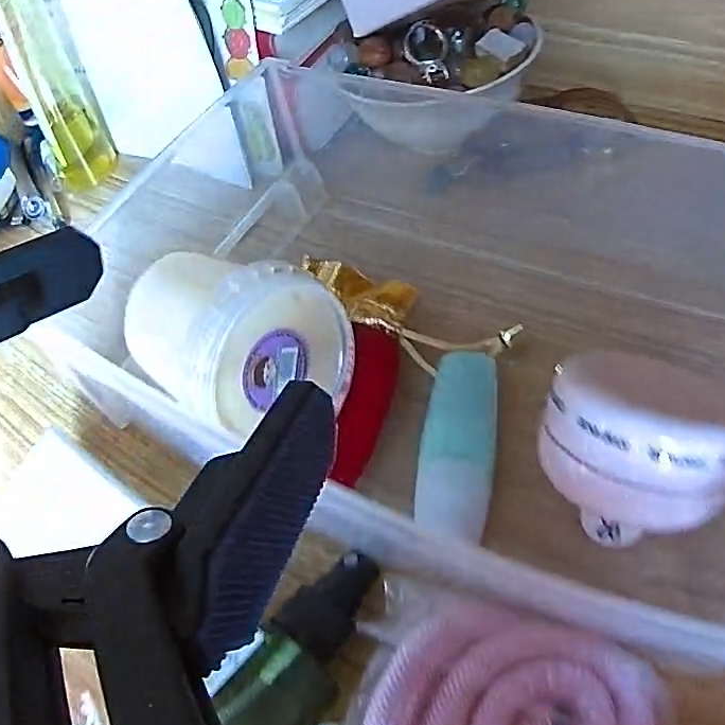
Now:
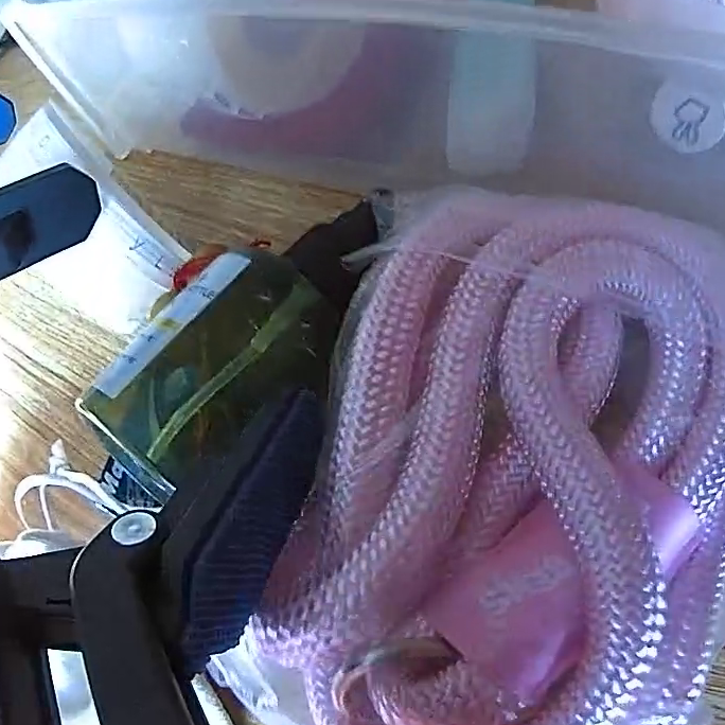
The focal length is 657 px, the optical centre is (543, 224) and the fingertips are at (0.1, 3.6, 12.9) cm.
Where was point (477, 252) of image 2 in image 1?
[457, 662]
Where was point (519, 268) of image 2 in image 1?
[485, 679]
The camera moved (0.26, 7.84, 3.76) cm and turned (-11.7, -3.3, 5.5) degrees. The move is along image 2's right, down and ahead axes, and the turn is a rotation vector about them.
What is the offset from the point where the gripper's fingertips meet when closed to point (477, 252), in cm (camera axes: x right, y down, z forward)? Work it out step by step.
Same point in image 1: (457, 662)
Lens distortion: too large to triangulate
Estimated depth ≈ 12.1 cm
Right of the camera = (x - centre x) * depth / focal length = (477 - 543) * 12.1 / 657 = -1.2 cm
Down from the camera = (y - centre y) * depth / focal length = (252 - 224) * 12.1 / 657 = 0.5 cm
From the fingertips = (right, down, depth) - fingertips = (-1.2, 0.5, 12.1) - (0.1, 3.6, 12.9) = (-1.3, -3.1, -0.8) cm
If I closed now, would that point be between the fingertips? no
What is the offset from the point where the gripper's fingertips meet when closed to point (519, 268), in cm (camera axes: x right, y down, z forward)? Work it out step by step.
Same point in image 1: (485, 679)
Lens distortion: too large to triangulate
Estimated depth ≈ 11.9 cm
Right of the camera = (x - centre x) * depth / focal length = (519 - 543) * 11.9 / 657 = -0.4 cm
Down from the camera = (y - centre y) * depth / focal length = (268 - 224) * 11.9 / 657 = 0.8 cm
From the fingertips = (right, down, depth) - fingertips = (-0.4, 0.8, 11.9) - (0.1, 3.6, 12.9) = (-0.5, -2.8, -1.0) cm
If I closed now, would that point be between the fingertips? no
